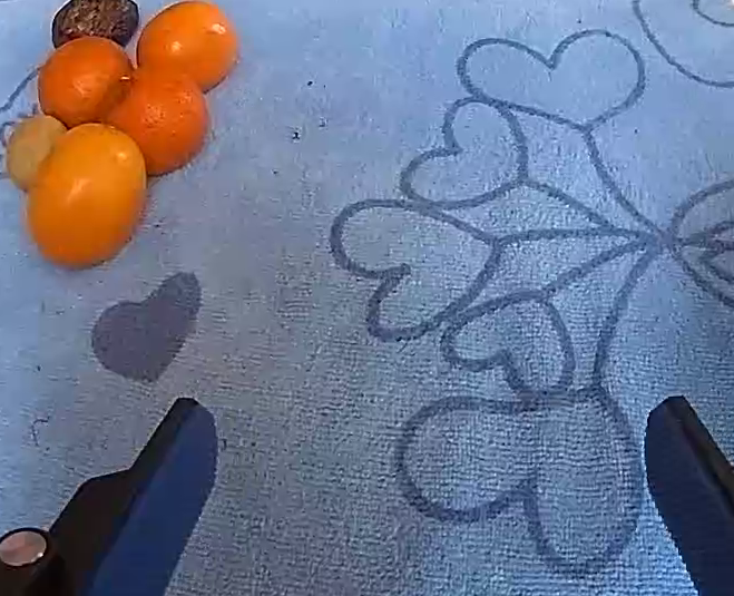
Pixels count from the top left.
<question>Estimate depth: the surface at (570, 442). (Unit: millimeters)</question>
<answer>163 millimeters</answer>
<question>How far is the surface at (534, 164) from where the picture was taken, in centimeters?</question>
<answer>22.0 centimeters</answer>
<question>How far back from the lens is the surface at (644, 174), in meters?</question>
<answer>0.216 meters</answer>
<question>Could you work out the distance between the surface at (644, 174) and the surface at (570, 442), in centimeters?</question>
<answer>10.3 centimeters</answer>
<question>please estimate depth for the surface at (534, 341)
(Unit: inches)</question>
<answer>7.1 inches</answer>
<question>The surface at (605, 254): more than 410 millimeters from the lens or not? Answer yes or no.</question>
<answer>no</answer>
